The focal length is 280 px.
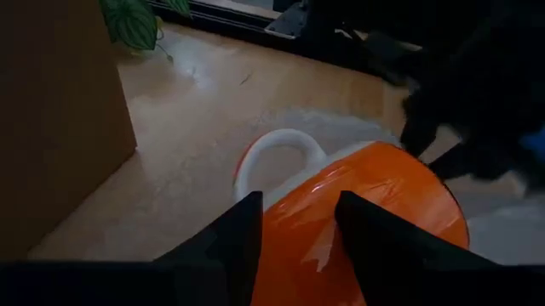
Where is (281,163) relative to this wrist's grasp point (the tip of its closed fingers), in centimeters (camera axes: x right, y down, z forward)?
(-0.4, -1.2, 13.3)

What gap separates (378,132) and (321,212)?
22.0cm

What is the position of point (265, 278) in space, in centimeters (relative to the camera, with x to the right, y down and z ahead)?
(-0.3, 4.2, 9.4)

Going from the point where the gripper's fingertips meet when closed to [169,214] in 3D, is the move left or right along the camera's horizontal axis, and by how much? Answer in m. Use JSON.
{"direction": "left", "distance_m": 0.081}

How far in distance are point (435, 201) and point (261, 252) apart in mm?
70

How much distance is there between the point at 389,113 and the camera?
0.33 metres

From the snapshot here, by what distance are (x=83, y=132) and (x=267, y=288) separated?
0.494 feet

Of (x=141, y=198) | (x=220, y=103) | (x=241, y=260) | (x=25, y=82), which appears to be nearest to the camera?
(x=241, y=260)

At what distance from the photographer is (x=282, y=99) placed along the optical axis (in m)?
0.31

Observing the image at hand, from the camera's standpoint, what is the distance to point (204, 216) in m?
0.19

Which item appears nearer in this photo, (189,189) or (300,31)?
(189,189)

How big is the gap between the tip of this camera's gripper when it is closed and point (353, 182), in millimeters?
22

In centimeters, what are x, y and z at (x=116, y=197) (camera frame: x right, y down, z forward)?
(-10.9, 2.9, 18.9)

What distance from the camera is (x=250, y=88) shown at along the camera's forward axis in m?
0.32

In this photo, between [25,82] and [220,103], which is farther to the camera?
[220,103]

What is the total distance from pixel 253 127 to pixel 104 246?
15.4 centimetres

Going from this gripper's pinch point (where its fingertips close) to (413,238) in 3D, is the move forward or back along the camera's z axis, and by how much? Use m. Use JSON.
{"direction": "back", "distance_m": 0.042}

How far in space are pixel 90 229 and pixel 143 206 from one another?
0.105 feet

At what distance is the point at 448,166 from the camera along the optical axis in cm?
20.1

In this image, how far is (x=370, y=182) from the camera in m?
0.11

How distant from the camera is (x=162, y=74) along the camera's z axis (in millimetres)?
310

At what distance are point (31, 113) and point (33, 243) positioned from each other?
7.6 centimetres

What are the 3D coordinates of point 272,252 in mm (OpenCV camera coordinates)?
(-1, 34, 96)

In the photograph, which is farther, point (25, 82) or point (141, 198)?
point (141, 198)

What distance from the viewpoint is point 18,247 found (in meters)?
0.15

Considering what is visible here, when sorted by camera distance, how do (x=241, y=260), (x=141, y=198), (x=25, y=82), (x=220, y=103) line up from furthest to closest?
1. (x=220, y=103)
2. (x=141, y=198)
3. (x=25, y=82)
4. (x=241, y=260)

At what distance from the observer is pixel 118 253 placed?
161 millimetres
